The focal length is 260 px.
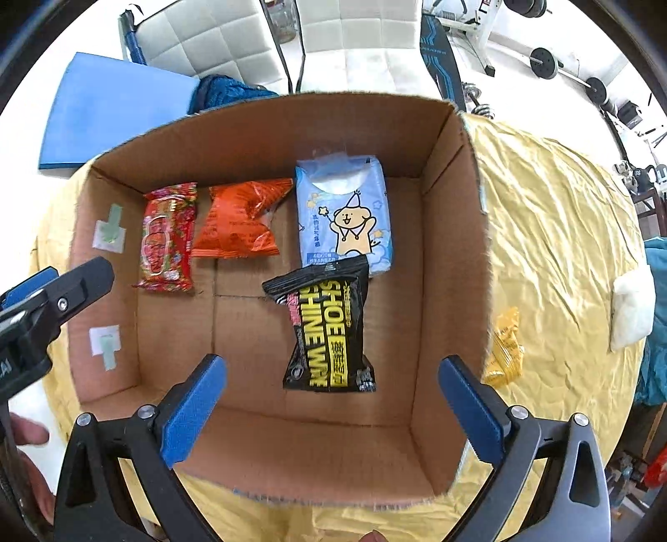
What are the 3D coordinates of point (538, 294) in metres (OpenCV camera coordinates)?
(0.222, 0.013, 0.208)

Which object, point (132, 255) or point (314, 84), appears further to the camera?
point (314, 84)

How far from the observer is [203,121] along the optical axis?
139 millimetres

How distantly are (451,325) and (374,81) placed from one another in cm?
73.3

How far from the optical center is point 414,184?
0.697 ft

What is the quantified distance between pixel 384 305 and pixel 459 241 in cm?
9.3

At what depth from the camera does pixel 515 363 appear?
0.556ft

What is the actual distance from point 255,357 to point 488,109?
135.0 centimetres

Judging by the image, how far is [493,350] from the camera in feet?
0.578

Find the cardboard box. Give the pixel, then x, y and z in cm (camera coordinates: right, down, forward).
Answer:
(455,259), at (7.8, -1.4, 14.7)

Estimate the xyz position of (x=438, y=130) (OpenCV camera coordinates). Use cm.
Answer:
(7.4, -10.4, 14.3)

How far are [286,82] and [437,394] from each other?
829mm

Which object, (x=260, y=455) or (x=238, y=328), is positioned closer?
(x=260, y=455)

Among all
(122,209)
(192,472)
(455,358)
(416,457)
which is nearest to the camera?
(455,358)

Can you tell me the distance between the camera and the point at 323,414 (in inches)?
8.49

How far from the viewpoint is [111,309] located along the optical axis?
202mm

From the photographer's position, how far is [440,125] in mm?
137

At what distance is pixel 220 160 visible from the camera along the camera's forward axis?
19.0 centimetres

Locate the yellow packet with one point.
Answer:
(505,348)
